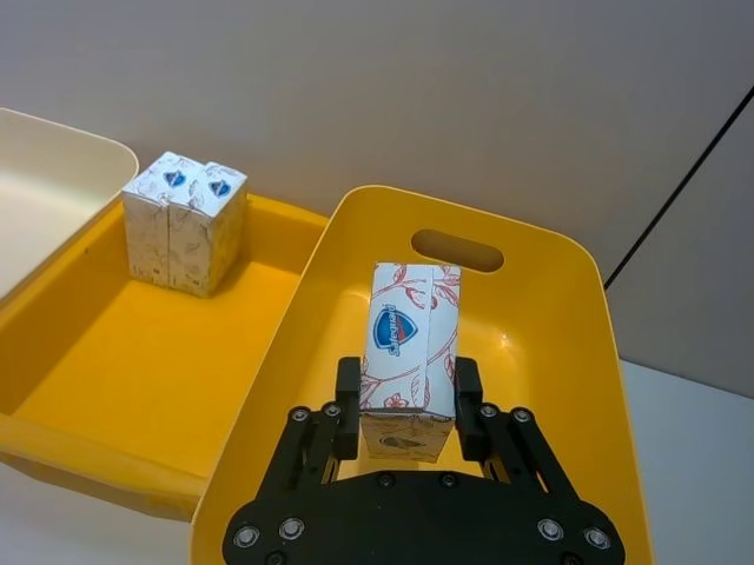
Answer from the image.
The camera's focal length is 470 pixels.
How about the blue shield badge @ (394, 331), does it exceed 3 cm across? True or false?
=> False
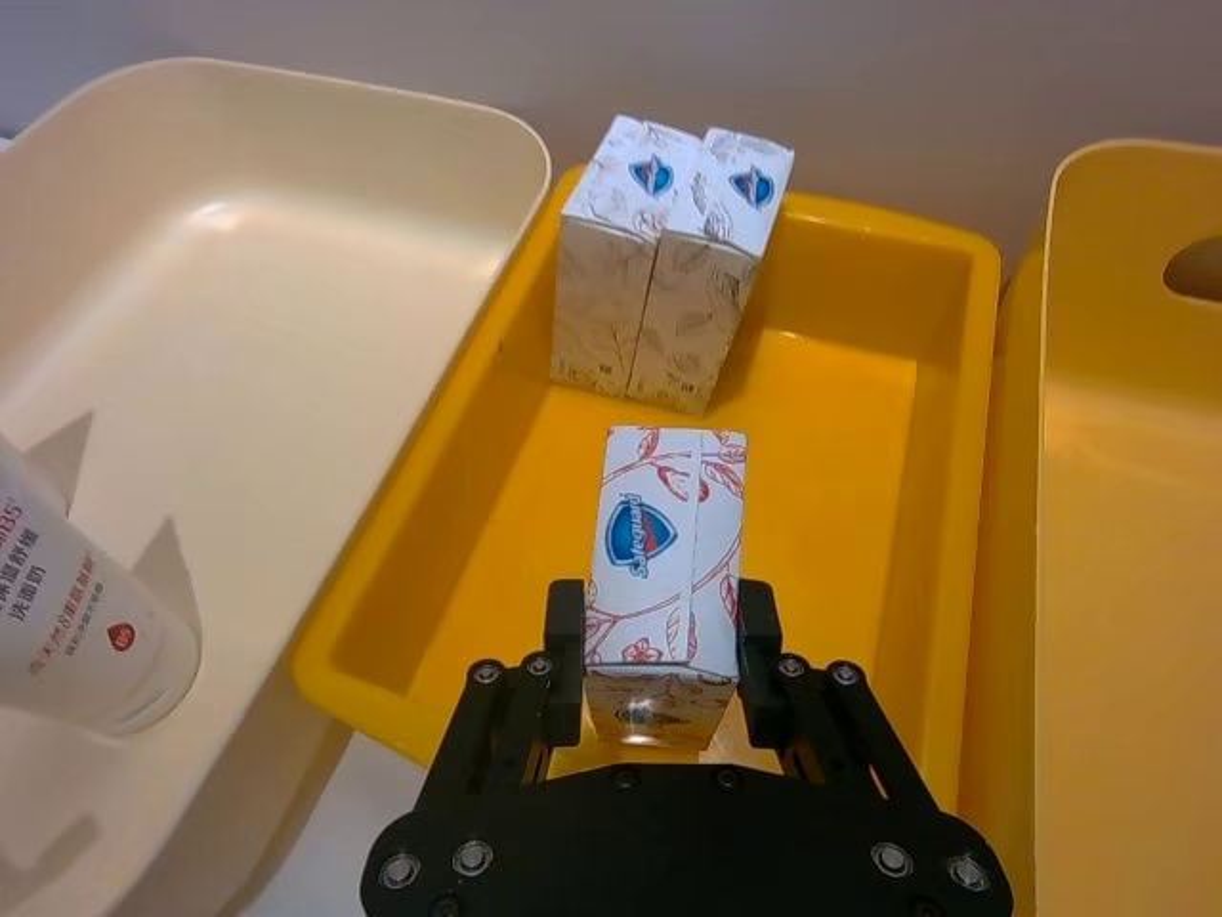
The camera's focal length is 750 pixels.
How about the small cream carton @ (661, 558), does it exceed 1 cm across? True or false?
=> True
